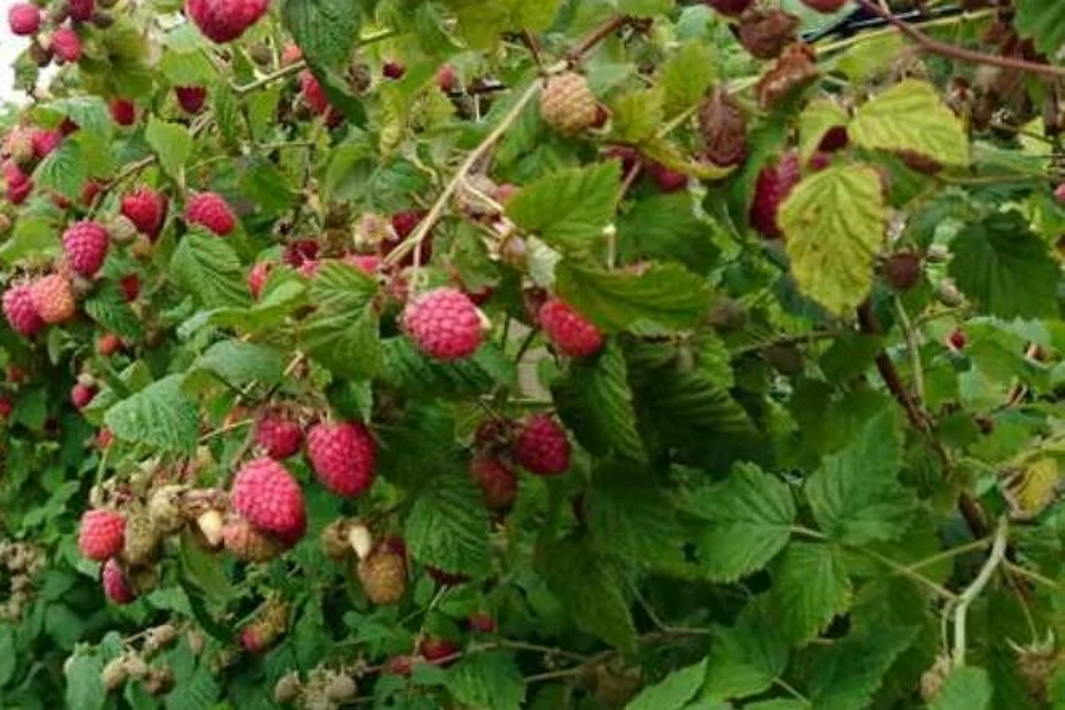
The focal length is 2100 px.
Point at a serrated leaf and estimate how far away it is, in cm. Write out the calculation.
Pixel: (835, 234)
Edge pixels: (830, 310), (839, 167)
Apparent span = √((839 − 830)² + (310 − 167)²) = 143 px
Physical span ≈ 3.5 cm
Depth = focal length × physical span ÷ apparent span = 2100 × 3.5 ÷ 143 = 51.4 cm
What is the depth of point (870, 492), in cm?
59.1
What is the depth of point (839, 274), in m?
0.509
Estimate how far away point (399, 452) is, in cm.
57.6
